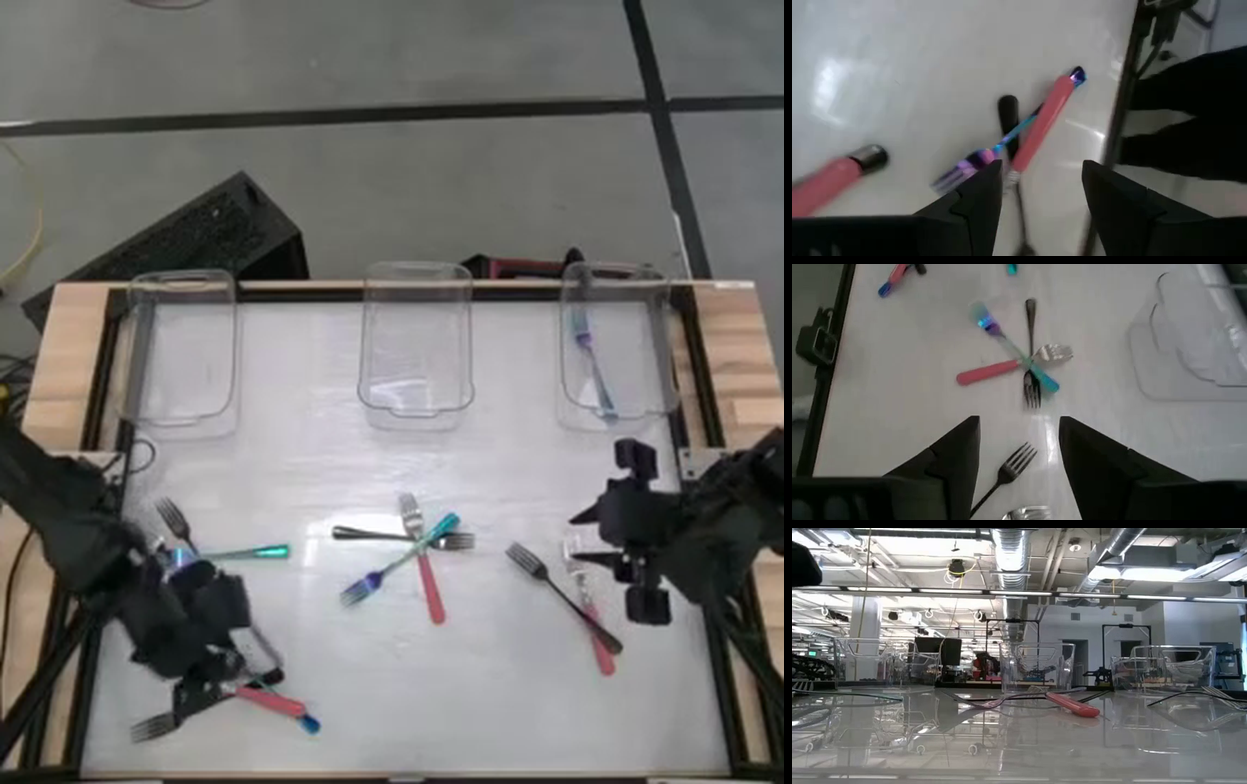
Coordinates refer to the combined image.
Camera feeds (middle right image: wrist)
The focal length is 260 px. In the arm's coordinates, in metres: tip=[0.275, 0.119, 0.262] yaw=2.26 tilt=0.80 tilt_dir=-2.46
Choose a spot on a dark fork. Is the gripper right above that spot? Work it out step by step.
Dark fork: at (1005, 469)
Going straight down, the gripper lands at: (1002, 479)
Gap right in the image ≈ 0.004 m
Gap up in the image ≈ 0.013 m
Image right, in the arm's axes = (cos(yaw), sin(yaw)) = (cos(2.26), sin(2.26)) = (-0.636, 0.772)
Image up, in the arm's axes = (-sin(yaw), cos(yaw)) = (-0.772, -0.636)
Move = gap right × image right + gap up × image up = 0.004 × (-0.636, 0.772) + 0.013 × (-0.772, -0.636) = (-0.013, -0.005) m
New position = tip + move = (0.275, 0.119) + (-0.013, -0.005) = (0.262, 0.114) m
Length of the move = √((-0.013)² + (-0.005)²) = 0.014 m
Lined up (within 0.02 m)? 0.014 < 0.02, so yes
